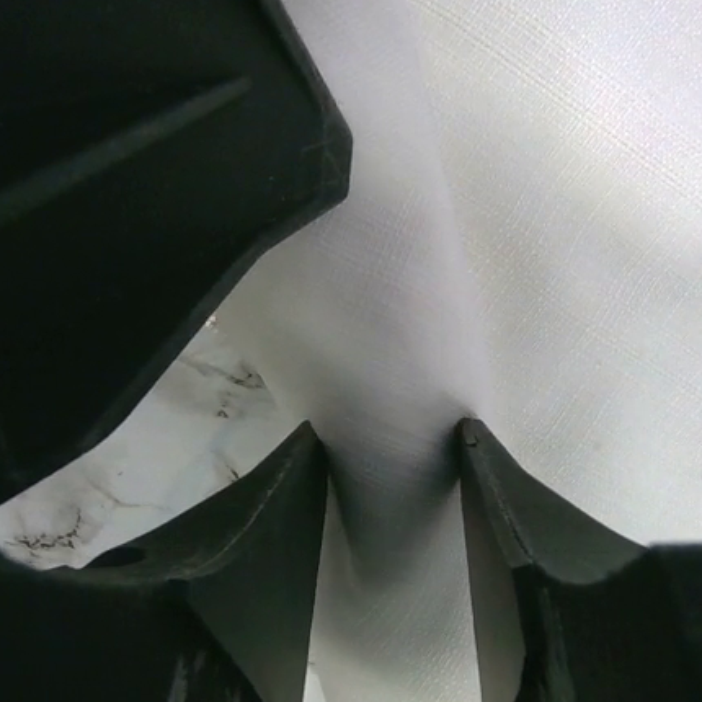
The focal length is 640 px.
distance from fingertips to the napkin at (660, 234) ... 7.8 centimetres
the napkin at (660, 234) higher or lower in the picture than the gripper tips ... higher
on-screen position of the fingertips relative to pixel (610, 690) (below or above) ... above
